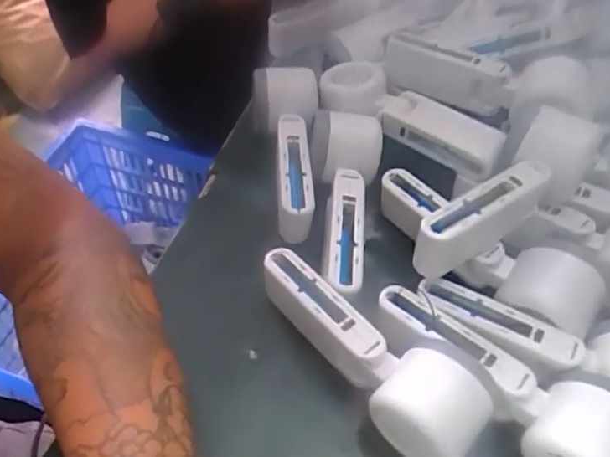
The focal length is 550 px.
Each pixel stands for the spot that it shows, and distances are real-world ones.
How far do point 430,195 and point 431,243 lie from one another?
74mm

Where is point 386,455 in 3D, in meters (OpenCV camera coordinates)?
(0.048, 0.135, 0.330)

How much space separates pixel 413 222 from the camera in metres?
0.401

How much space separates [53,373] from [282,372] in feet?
0.464

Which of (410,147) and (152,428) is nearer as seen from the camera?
(152,428)

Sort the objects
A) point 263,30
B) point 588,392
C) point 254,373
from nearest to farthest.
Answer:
1. point 588,392
2. point 254,373
3. point 263,30

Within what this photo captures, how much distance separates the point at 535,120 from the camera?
1.181 feet

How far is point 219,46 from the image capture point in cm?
58.8

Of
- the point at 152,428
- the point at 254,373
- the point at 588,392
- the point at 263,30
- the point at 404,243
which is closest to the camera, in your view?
the point at 152,428

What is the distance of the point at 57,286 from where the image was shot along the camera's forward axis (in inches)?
11.95

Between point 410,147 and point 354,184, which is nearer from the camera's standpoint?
point 354,184

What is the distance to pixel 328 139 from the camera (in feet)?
1.439

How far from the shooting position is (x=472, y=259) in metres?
0.369

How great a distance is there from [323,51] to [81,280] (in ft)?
0.909

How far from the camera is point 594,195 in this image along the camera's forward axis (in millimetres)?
405

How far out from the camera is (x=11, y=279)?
30.6 cm

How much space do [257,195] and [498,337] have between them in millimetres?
218

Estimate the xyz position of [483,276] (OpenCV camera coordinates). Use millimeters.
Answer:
(121, 33, 380)

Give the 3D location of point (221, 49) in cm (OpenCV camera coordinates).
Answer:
(-9.0, -19.3, 59.1)

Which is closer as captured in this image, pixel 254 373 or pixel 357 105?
pixel 254 373

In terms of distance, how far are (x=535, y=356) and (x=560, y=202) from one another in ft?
0.370

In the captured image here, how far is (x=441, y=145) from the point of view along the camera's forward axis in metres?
0.408

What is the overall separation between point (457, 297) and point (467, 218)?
59mm
